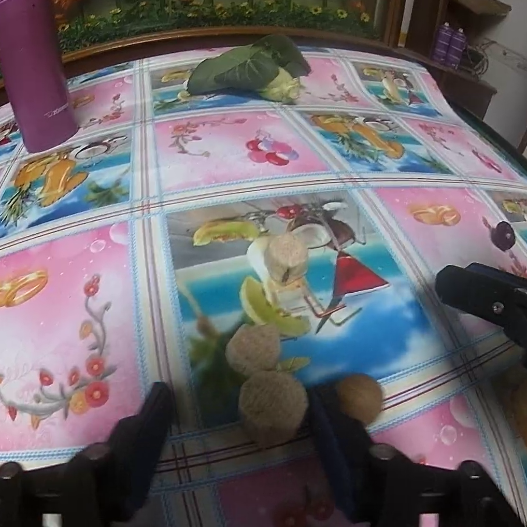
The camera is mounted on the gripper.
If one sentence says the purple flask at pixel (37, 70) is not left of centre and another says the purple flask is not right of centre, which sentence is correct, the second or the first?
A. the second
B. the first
A. the second
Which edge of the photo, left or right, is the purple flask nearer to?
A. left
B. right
A. left
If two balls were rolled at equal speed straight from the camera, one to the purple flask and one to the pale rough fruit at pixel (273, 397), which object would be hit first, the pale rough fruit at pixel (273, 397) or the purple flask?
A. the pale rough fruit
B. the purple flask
A. the pale rough fruit
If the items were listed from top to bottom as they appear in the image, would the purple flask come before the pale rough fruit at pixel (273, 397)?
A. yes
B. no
A. yes
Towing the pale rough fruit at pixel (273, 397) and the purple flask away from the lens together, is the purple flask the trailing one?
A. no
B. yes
A. no
